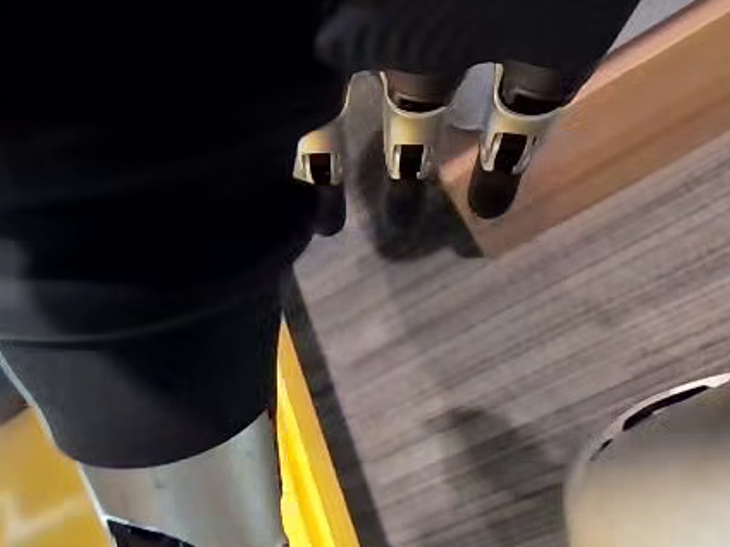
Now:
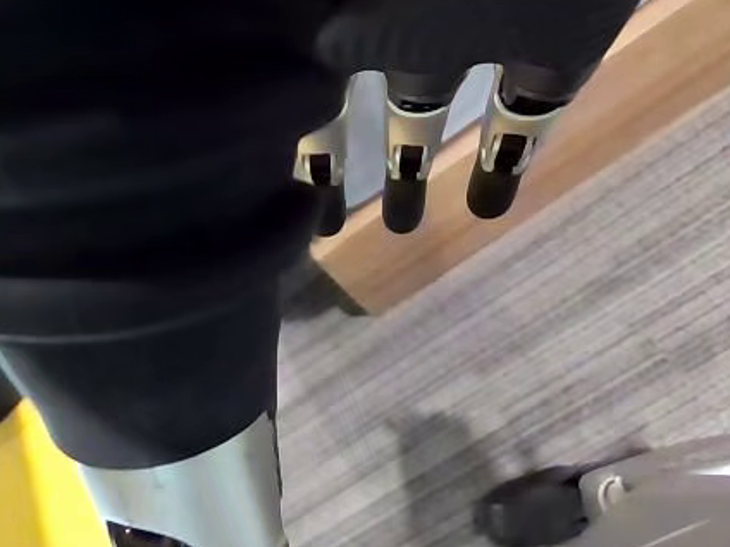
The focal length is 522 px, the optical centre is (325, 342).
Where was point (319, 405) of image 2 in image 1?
[421, 345]
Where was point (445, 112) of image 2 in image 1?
on the gripper
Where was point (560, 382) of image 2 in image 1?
[697, 339]
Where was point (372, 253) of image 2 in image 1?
hidden
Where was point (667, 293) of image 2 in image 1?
out of view
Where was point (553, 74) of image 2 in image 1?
on the gripper
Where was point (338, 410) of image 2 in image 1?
[442, 352]
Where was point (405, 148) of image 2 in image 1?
on the gripper
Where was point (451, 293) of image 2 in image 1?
[579, 237]
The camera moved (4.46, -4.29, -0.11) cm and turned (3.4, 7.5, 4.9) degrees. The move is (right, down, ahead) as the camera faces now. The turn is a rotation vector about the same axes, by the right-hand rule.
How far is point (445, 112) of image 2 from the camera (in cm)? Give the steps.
In image 1: it moves with the camera, so can't triangulate
Estimated depth ≈ 14.3 cm
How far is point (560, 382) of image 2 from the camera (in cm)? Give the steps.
In image 1: (697, 339)
Lens distortion: small
Corrected for the turn = (697, 339) rotated by (-3.4, -7.5, -4.9) degrees = (602, 342)
Parallax in x = 602 − 560 = 42 px
Pixels from centre = 602 − 325 = 277 px
Depth = (focal length × move right − pixels from centre × move ahead) ÷ parallax = (522 × 4.46 − 277 × (-0.11)) ÷ 42 = (2328.12 − (-30.47)) ÷ 42 = 2358.59 ÷ 42 = 56.2 cm
